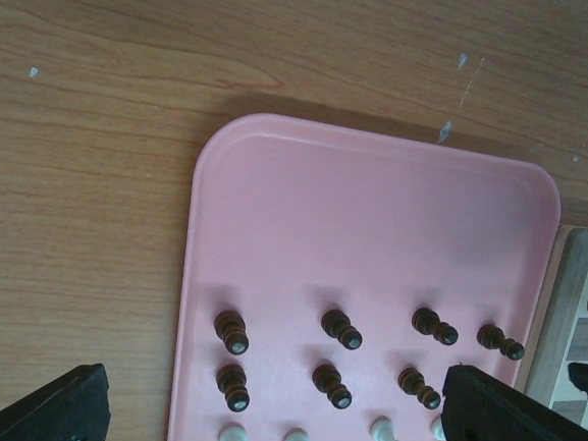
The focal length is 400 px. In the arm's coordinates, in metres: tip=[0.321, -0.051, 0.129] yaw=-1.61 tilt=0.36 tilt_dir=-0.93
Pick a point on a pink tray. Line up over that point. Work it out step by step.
Pink tray: at (314, 218)
Going straight down, the gripper lands at: (213, 269)
Error right in the picture ≈ 0.054 m
Error up in the picture ≈ 0.024 m
Picture right, in the arm's axes = (cos(yaw), sin(yaw)) = (cos(-1.61), sin(-1.61)) = (-0.039, -0.999)
Picture up, in the arm's axes = (-sin(yaw), cos(yaw)) = (0.999, -0.039)
Move = error right × picture right + error up × picture up = 0.054 × (-0.039, -0.999) + 0.024 × (0.999, -0.039) = (0.022, -0.055) m
New position = tip + move = (0.321, -0.051) + (0.022, -0.055) = (0.343, -0.106) m
Distance to move = √(0.022² + (-0.055)²) = 0.059 m
Lined up to begin with (within 0.02 m)? 0.059 ≥ 0.02, so no
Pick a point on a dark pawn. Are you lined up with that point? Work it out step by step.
Dark pawn: at (334, 321)
Going straight down, the gripper lands at: (213, 269)
Error right in the picture ≈ 0.065 m
Error up in the picture ≈ -0.032 m
Picture right, in the arm's axes = (cos(yaw), sin(yaw)) = (cos(-1.61), sin(-1.61)) = (-0.039, -0.999)
Picture up, in the arm's axes = (-sin(yaw), cos(yaw)) = (0.999, -0.039)
Move = error right × picture right + error up × picture up = 0.065 × (-0.039, -0.999) + (-0.032) × (0.999, -0.039) = (-0.035, -0.064) m
New position = tip + move = (0.321, -0.051) + (-0.035, -0.064) = (0.286, -0.115) m
Distance to move = √((-0.035)² + (-0.064)²) = 0.073 m
Lined up (within 0.02 m)? 0.073 ≥ 0.02, so no
